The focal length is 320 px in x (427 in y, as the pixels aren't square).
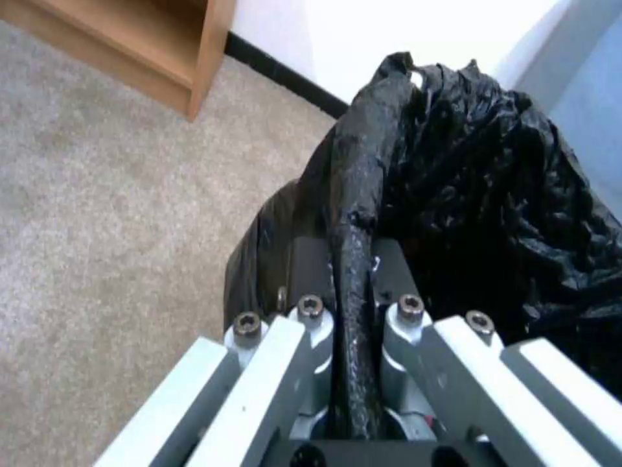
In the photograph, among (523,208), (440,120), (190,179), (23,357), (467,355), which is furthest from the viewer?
(190,179)

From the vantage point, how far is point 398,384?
0.085 meters

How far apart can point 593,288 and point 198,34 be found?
794 mm

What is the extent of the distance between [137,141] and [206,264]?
0.762 feet

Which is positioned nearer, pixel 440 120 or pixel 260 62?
pixel 440 120

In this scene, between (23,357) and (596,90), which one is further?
(596,90)

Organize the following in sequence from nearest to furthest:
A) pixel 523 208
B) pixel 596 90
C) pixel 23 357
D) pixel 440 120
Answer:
pixel 440 120 → pixel 523 208 → pixel 23 357 → pixel 596 90

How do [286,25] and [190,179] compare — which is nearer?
[190,179]

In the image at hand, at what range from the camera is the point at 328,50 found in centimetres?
90.9

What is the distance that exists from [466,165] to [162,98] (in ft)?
2.090

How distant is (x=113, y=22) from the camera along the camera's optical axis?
0.616 m

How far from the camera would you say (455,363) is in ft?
0.223

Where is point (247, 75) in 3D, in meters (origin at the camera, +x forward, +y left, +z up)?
(0.892, 0.178, 0.330)

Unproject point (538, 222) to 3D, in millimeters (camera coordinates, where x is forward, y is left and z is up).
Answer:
(197, -143, 4)

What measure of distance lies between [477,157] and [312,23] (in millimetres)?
795

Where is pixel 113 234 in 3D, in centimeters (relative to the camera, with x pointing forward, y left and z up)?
(45.6, 28.6, -0.3)

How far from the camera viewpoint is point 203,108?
0.718m

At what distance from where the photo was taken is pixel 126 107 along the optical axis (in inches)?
23.78

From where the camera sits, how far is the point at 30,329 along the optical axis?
351mm

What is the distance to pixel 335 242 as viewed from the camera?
10.3 cm

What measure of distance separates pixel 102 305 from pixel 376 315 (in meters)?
0.424

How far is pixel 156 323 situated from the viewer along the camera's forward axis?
0.419 m

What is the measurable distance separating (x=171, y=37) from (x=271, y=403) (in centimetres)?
76.1
